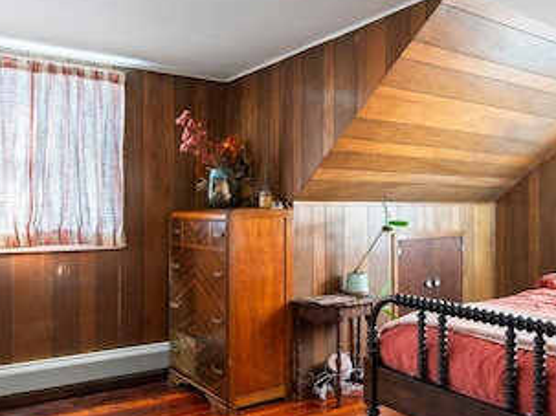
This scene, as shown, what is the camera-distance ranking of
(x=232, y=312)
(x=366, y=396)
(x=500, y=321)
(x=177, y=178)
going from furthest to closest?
(x=177, y=178), (x=232, y=312), (x=366, y=396), (x=500, y=321)

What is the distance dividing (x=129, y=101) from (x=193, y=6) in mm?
1366

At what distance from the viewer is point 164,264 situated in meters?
4.25

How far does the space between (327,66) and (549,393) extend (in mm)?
2243

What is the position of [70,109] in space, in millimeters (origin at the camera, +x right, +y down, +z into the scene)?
(-1369, -652, 3828)

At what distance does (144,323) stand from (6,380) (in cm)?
95

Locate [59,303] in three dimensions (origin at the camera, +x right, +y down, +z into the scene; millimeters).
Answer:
(-1459, 647, 3813)

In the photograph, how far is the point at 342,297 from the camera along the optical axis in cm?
361

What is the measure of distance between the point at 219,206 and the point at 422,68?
1.65 metres

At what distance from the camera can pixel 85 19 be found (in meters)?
3.15

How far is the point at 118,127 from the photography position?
13.2 ft

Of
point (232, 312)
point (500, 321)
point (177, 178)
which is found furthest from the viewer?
point (177, 178)

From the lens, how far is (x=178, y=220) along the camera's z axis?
3.98 meters

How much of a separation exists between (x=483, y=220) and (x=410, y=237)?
91 centimetres

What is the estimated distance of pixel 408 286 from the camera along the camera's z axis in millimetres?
4090

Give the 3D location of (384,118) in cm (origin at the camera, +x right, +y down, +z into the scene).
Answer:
(63, -52, 327)

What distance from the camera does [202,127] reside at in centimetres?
434

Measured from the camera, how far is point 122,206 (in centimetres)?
404

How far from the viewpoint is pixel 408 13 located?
113 inches

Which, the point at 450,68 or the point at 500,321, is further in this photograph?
the point at 450,68

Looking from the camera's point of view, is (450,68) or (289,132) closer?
(450,68)

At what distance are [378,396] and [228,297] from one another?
112 centimetres

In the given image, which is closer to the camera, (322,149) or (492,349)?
(492,349)
